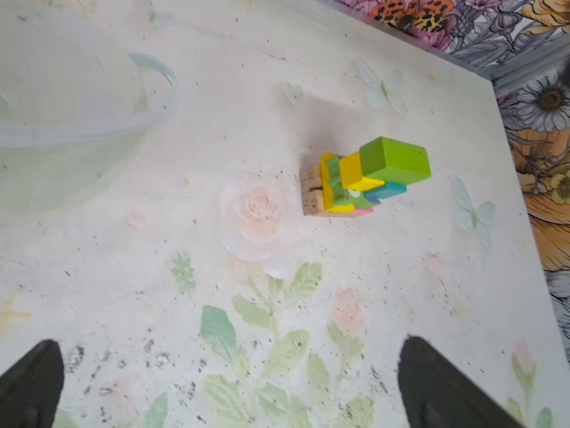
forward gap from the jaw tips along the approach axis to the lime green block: 8.8 in
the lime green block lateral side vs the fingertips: Right
